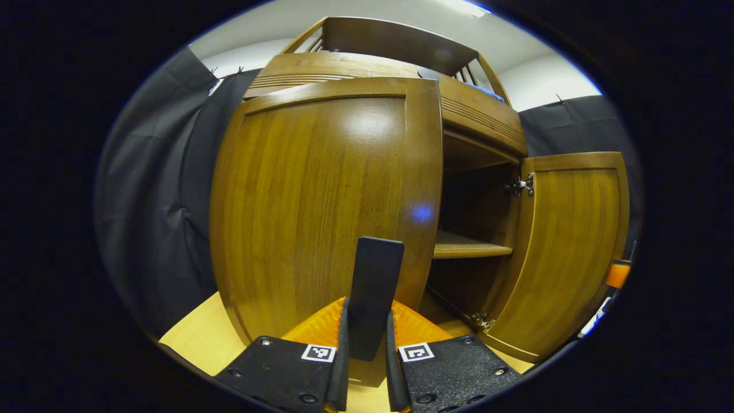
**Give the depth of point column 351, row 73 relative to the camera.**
In this image, the depth of point column 351, row 73 is roughly 23.6 cm.

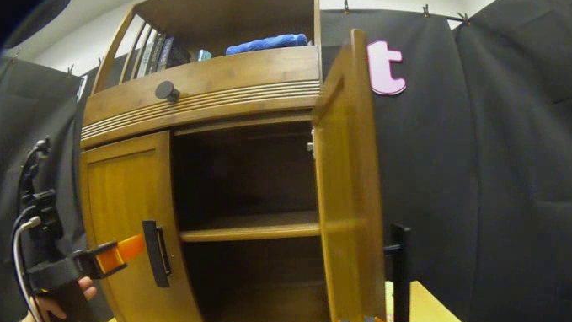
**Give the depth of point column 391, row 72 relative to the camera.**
In this image, the depth of point column 391, row 72 is roughly 104.1 cm.

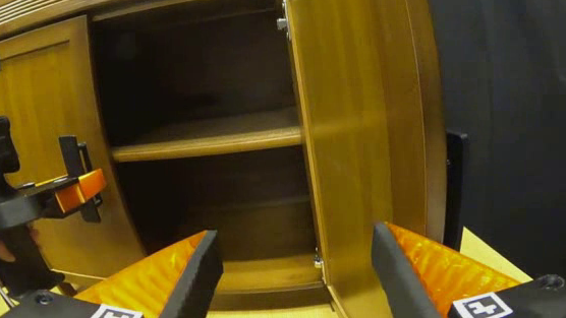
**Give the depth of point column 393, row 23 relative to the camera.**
In this image, the depth of point column 393, row 23 is roughly 12.1 cm.

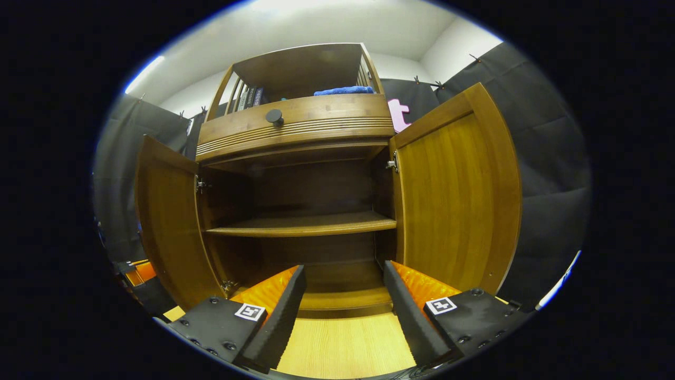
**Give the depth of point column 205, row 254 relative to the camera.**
In this image, the depth of point column 205, row 254 is roughly 38.1 cm.

